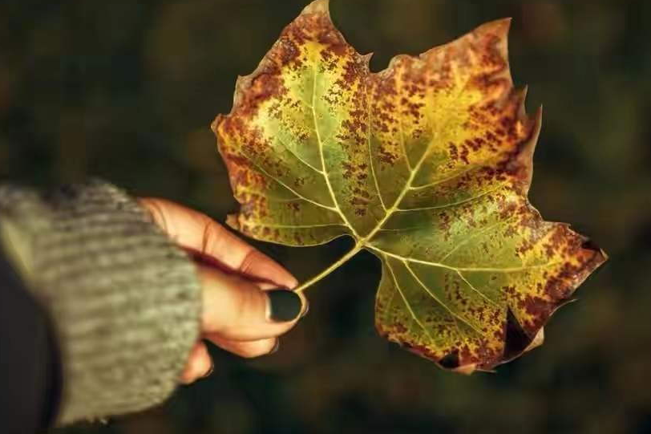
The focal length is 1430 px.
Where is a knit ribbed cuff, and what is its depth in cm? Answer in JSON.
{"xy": [105, 294], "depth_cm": 53.3}
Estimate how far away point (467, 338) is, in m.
0.59
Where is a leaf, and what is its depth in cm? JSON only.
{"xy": [406, 184], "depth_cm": 59.6}
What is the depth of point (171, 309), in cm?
54.4
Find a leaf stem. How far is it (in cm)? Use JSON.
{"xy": [331, 267], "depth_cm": 59.7}
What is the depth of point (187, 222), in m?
0.65
